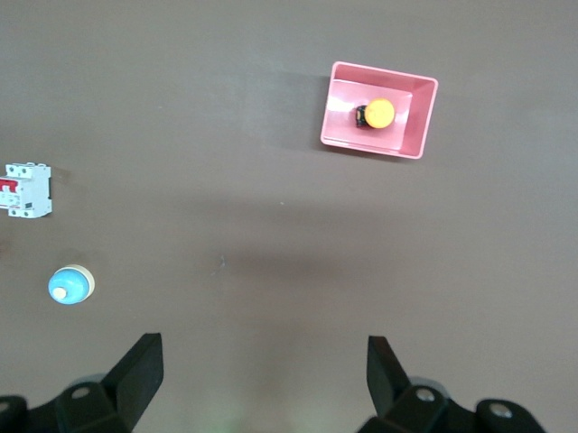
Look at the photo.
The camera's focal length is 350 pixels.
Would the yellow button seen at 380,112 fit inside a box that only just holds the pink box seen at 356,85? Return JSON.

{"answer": "yes"}

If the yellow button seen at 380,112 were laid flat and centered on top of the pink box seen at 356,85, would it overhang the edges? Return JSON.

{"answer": "no"}

